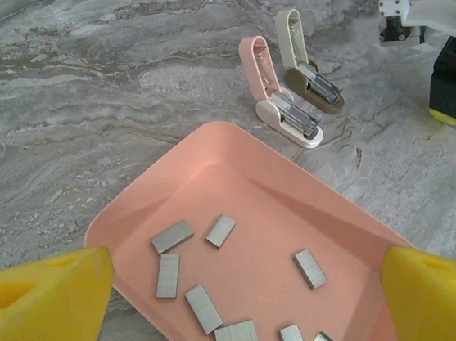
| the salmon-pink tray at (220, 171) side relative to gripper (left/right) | left |
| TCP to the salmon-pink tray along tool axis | 16 cm |
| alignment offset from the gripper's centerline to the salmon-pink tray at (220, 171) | 2 cm left; 6 cm down |
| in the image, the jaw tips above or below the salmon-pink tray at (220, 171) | below |
